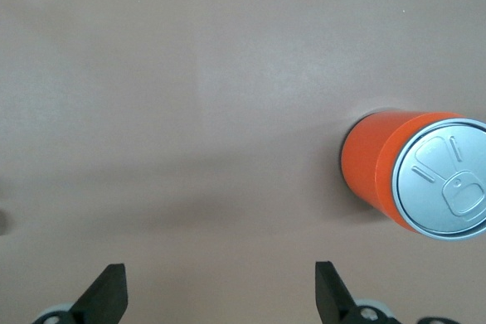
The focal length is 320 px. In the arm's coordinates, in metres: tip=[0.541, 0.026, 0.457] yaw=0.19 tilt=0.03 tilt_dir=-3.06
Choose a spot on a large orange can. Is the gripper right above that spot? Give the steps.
Large orange can: pixel (429, 169)
Where the gripper would land: (242, 154)
Error right in the picture ≈ 0.250 m
Error up in the picture ≈ 0.003 m
Picture right, in the arm's axes = (cos(yaw), sin(yaw)) = (cos(0.19), sin(0.19)) = (0.982, 0.189)
Picture up, in the arm's axes = (-sin(yaw), cos(yaw)) = (-0.189, 0.982)
Move = error right * picture right + error up * picture up = 0.250 * (0.982, 0.189) + 0.003 * (-0.189, 0.982) = (0.245, 0.050) m
Goal = tip + move = (0.541, 0.026) + (0.245, 0.050) = (0.786, 0.076) m
Distance to move = sqrt(0.245^2 + 0.050^2) = 0.250 m
Lined up (within 0.02 m)? 0.250 >= 0.02, so no
